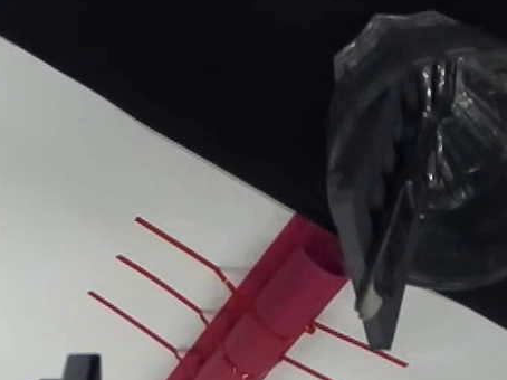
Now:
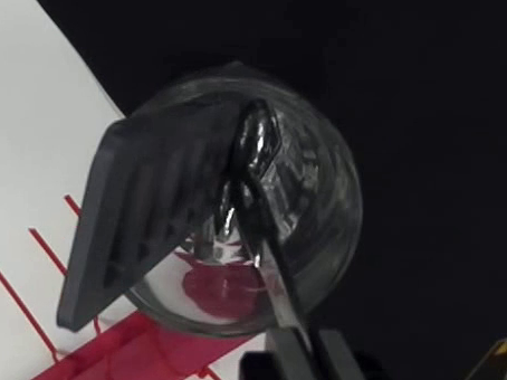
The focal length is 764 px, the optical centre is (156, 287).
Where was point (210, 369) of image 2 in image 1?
[317, 323]
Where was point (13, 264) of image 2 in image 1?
[114, 289]
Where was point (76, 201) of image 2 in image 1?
[148, 220]
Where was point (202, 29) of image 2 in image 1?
[199, 34]
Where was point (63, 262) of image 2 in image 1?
[157, 275]
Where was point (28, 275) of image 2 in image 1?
[129, 295]
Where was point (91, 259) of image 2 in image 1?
moved
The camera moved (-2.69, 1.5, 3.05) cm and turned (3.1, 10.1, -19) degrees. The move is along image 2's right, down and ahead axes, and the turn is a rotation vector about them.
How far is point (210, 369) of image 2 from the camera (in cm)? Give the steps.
Match in image 1: (317, 323)
Lens distortion: small
Corrected for the turn = (317, 323) rotated by (-3.1, -10.1, 19) degrees = (156, 391)
Disparity in x = 156 − 210 = -54 px
Pixels from centre = 156 − 156 = 0 px
Depth = (focal length × move right − pixels from centre × move ahead) / disparity = (764 × (-2.69) − 0 × 3.05) / (-54) = (-2055.16 − 0) / (-54) = -2055.16 / (-54) = 38.1 cm
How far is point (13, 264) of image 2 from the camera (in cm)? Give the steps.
Match in image 1: (114, 289)
Lens distortion: small
Corrected for the turn = (114, 289) rotated by (-3.1, -10.1, 19) degrees = (-27, 294)
Disparity in x = -27 − 13 = -40 px
Pixels from centre = -27 − 156 = -183 px
Depth = (focal length × move right − pixels from centre × move ahead) / disparity = (764 × (-2.69) − (-183) × 3.05) / (-40) = (-2055.16 − (-558.15)) / (-40) = -1497.01 / (-40) = 37.4 cm
